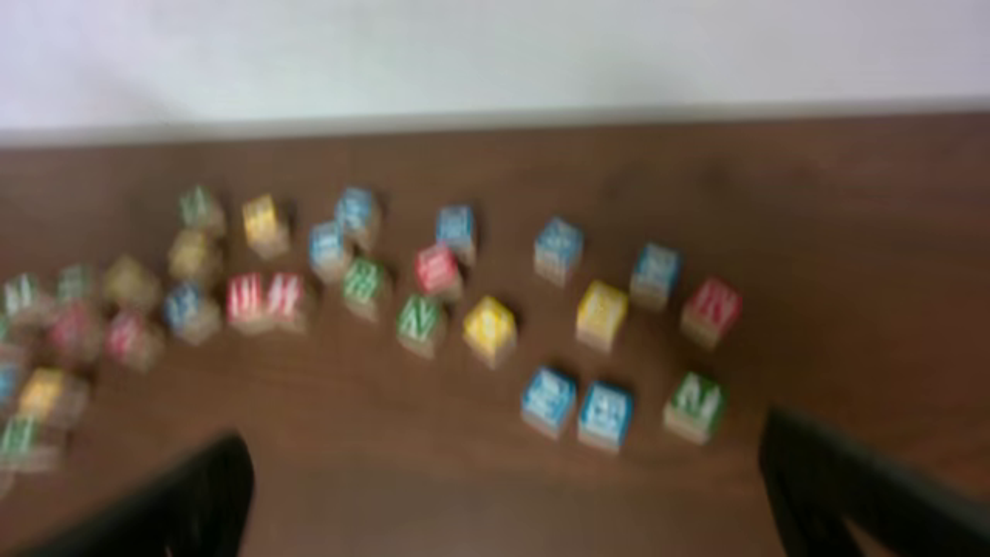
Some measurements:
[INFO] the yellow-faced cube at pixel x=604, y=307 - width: 1.3 inches
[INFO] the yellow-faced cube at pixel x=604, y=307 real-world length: 1.9 inches
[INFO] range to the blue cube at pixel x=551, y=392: 14.0 inches
